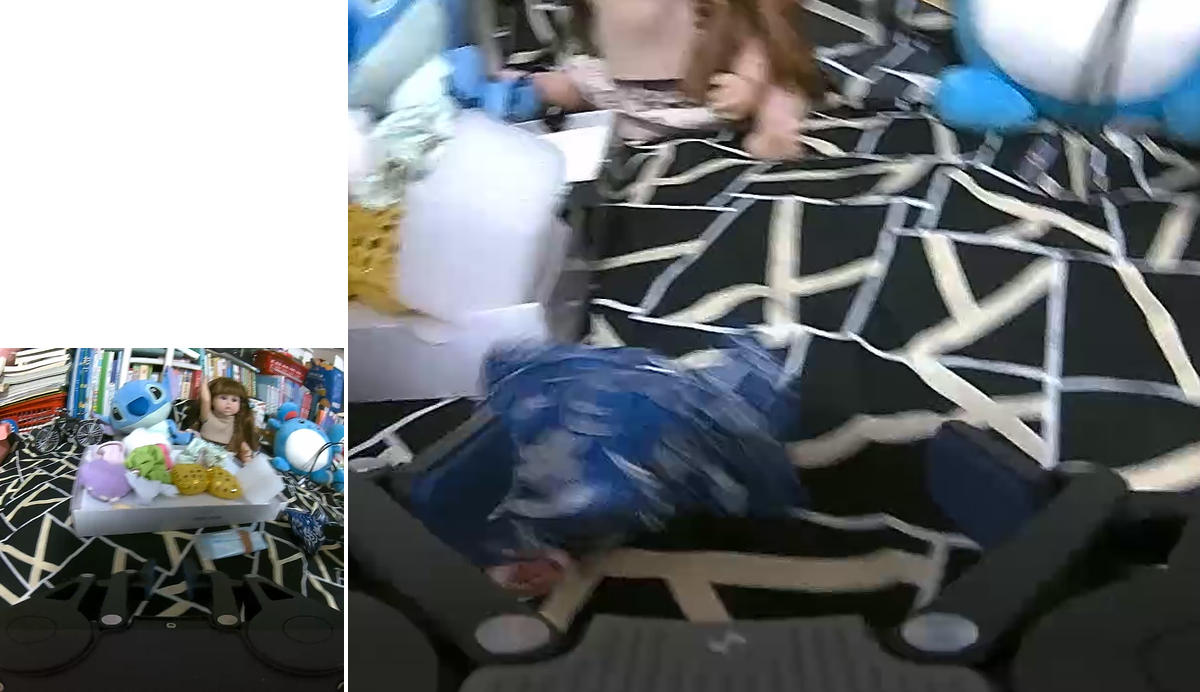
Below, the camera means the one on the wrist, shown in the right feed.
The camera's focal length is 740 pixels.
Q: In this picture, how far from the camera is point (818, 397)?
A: 0.229 meters.
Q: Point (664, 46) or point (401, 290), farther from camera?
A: Point (664, 46).
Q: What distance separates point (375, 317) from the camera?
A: 0.284 meters.
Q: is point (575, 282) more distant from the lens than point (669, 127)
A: No.
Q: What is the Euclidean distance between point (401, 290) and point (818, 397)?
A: 0.161 meters.
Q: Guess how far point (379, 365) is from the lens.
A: 0.230 meters.
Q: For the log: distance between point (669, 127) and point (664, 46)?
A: 0.054 meters.
